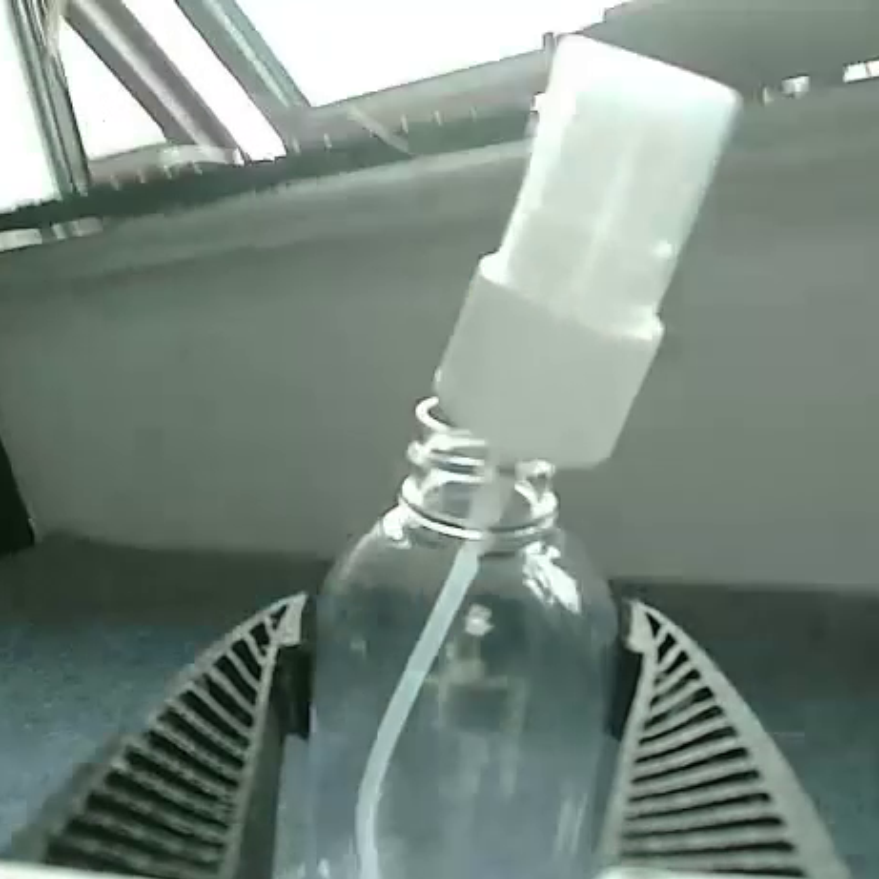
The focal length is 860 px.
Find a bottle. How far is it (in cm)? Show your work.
Position in the image: (490, 799)
Endpoints: (316, 655), (609, 664)
Apparent size = √((609 - 316)² + (664 - 655)²) = 293 px
Real size ≈ 3.8 cm
Depth = focal length × real size / apparent size = 860 × 3.8 / 293 = 11.2 cm
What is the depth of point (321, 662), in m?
0.114
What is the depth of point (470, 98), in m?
0.480
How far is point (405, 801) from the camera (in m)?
0.110
